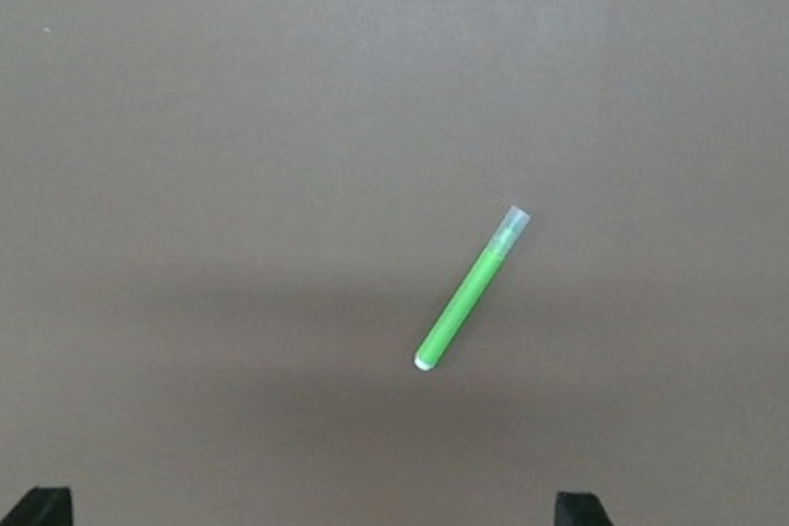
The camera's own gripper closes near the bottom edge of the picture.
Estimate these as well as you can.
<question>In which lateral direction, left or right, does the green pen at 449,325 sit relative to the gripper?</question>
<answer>Right, judging by the image.</answer>
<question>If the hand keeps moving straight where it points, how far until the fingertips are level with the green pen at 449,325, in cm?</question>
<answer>39.8 cm forward.</answer>
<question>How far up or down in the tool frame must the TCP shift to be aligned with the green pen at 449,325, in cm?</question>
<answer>Go 5.7 cm down.</answer>
